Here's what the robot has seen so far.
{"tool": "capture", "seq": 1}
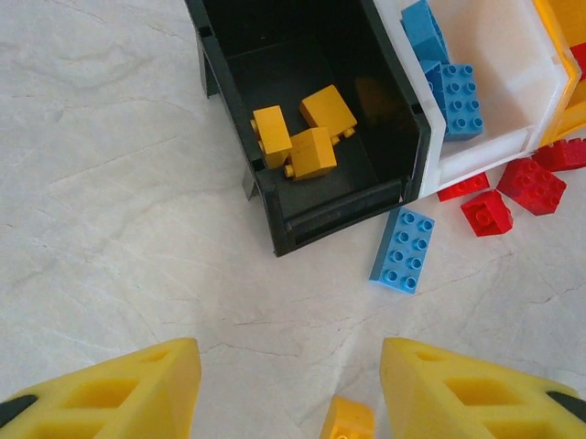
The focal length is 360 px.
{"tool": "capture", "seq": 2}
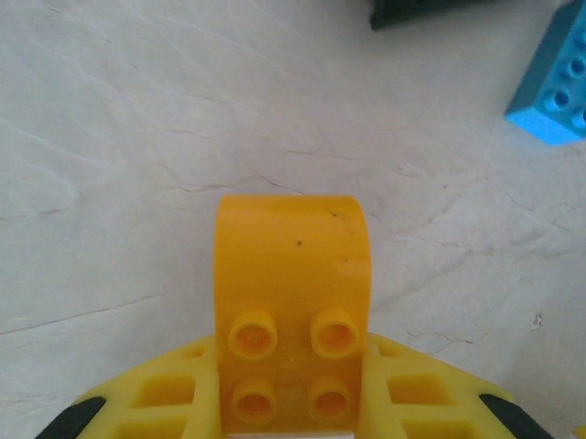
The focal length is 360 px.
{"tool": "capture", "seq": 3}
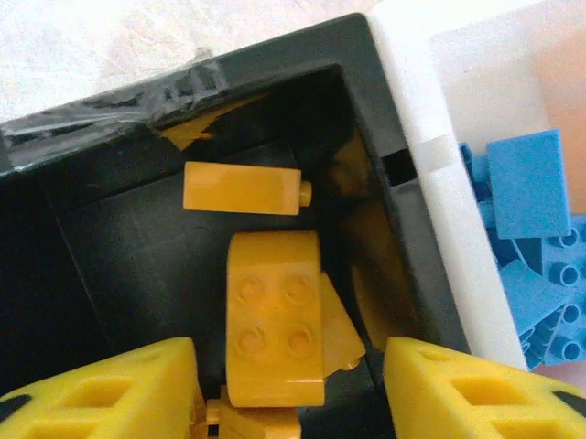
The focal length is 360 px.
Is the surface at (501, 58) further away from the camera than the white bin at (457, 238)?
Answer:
Yep.
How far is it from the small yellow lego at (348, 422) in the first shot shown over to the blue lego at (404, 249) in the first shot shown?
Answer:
Around 13.6 cm.
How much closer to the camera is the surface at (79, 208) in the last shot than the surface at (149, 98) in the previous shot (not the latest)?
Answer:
2.3 cm.
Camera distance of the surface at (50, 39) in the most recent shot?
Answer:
Around 13.7 cm.
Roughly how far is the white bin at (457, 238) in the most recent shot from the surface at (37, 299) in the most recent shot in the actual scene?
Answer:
Around 12.4 cm.
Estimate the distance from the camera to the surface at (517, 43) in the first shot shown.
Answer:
Around 28.1 cm.
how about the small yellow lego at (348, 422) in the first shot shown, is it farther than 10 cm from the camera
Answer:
Yep.
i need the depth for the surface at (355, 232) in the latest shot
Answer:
Around 10.9 cm.
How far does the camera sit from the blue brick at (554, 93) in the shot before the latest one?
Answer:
Around 15.8 cm.
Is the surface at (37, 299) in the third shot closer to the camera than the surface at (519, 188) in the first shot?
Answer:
Yep.
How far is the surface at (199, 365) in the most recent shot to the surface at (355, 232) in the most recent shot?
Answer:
Around 9.1 cm.
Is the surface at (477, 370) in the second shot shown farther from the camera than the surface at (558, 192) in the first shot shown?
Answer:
Nope.
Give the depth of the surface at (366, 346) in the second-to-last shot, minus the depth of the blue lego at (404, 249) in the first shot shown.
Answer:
-20.6 cm.
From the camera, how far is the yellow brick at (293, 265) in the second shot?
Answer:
Around 7.3 cm.
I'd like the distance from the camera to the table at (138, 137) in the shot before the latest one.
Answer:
Around 16.2 cm.
